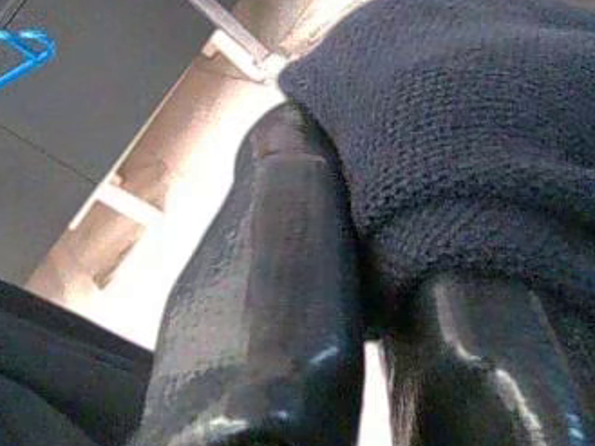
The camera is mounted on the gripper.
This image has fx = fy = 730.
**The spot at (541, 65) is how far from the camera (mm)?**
77

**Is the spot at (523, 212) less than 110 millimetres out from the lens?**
Yep.

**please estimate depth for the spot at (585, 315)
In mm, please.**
66

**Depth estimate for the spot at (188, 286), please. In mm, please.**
66

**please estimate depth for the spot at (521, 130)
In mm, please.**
71

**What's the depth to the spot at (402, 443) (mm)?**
71

